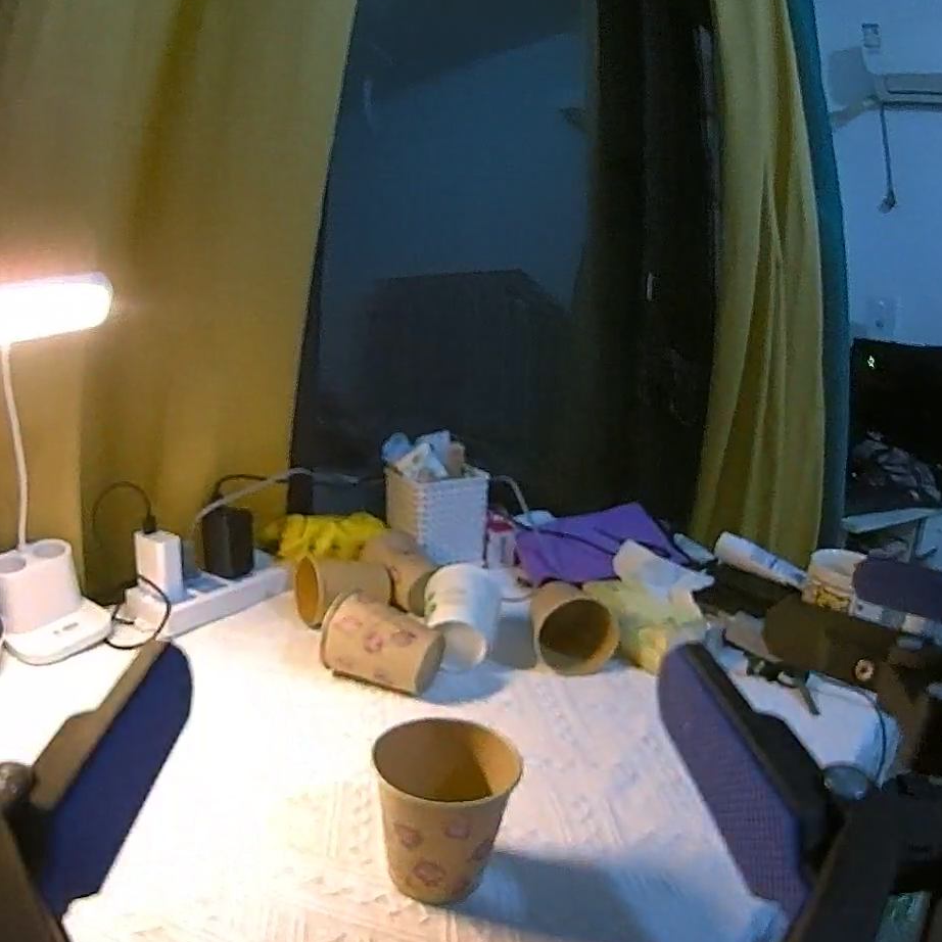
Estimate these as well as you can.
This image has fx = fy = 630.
What's the camera's distance to the white cup at pixel (461, 597)? Use inches. No need to be exact.
=> 21
Would a 5.1 in slot accommodate the white cup at pixel (461, 597) widthwise?
=> Yes.
Is the desk lamp at pixel (46, 615) nearer the camera than the white basket at pixel (443, 514), or is it the reverse?
=> desk lamp
